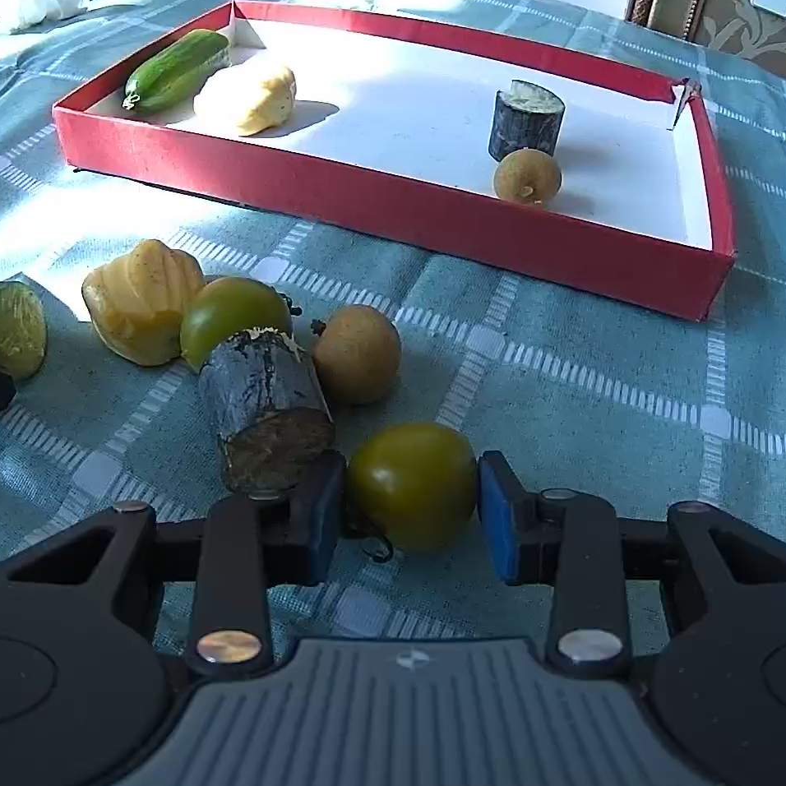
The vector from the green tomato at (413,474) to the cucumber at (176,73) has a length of 27 cm.
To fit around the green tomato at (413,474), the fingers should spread 3 cm.
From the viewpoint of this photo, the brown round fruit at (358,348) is 18 cm away.
